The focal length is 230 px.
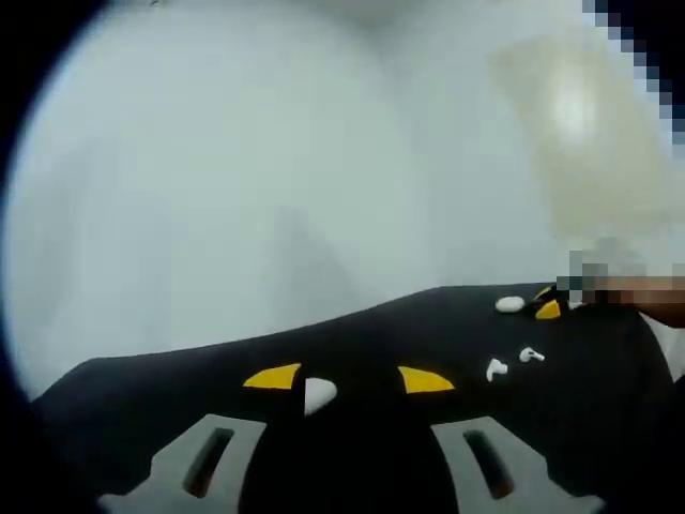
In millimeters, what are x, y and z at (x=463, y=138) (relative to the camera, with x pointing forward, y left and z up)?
(674, -427, 469)

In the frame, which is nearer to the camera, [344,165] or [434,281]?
[344,165]

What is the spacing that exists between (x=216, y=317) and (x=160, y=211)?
0.266 metres

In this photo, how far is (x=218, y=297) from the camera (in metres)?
0.430

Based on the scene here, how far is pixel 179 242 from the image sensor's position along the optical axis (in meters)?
0.377

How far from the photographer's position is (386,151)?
748mm

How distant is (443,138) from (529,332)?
0.782 meters

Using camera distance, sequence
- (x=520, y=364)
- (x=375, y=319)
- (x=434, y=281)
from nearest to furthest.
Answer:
(x=520, y=364) < (x=375, y=319) < (x=434, y=281)

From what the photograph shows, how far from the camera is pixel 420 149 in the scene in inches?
33.03

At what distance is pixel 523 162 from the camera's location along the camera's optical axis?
518mm

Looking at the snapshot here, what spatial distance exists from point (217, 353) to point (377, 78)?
114.4 centimetres

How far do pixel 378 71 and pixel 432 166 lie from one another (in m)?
0.550

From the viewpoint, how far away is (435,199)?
2.733 ft

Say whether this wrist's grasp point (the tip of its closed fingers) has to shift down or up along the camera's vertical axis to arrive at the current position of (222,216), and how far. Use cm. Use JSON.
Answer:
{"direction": "up", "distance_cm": 15.5}

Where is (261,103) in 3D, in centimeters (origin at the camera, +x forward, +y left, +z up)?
(47.9, 24.5, 44.8)

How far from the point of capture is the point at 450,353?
264 millimetres

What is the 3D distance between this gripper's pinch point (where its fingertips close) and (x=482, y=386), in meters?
0.155

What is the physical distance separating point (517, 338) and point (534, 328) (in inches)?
1.95

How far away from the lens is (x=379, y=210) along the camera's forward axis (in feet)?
2.338

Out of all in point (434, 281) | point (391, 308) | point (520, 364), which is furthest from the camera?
point (434, 281)

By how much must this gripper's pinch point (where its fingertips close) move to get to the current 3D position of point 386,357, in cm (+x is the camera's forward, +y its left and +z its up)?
(17.3, -5.5, -7.9)

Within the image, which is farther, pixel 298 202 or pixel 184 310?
pixel 298 202

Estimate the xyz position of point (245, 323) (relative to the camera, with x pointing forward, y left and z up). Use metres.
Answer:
(0.464, 0.235, -0.134)

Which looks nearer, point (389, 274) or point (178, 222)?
point (178, 222)

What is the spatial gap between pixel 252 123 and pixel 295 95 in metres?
0.189

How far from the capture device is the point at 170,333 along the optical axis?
1.164ft

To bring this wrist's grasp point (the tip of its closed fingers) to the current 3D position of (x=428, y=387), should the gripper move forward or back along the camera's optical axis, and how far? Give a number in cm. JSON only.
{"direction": "back", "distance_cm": 4.2}
